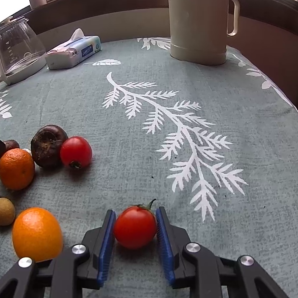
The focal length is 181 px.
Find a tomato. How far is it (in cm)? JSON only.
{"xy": [135, 230], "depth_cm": 10.0}
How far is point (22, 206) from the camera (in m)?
0.14
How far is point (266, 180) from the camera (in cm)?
12.5
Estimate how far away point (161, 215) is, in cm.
11.0
